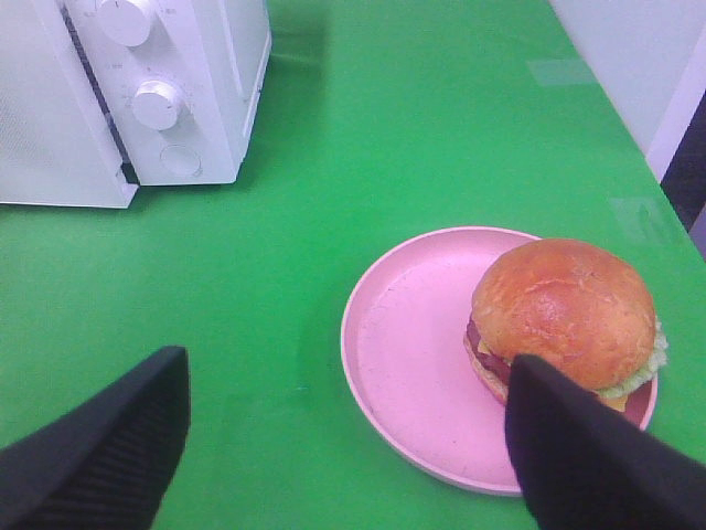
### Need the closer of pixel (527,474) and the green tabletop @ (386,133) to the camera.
Closer: pixel (527,474)

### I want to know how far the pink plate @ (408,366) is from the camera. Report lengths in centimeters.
38.5 cm or so.

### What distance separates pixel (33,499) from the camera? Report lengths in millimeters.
Pixel (33,499) sits about 62 mm away.

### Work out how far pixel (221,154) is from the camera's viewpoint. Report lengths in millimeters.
Close to 494 mm.

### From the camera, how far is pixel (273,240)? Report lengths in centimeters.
The depth is 48.3 cm.

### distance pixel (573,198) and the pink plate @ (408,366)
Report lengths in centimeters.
Best guess: 23.4 cm.

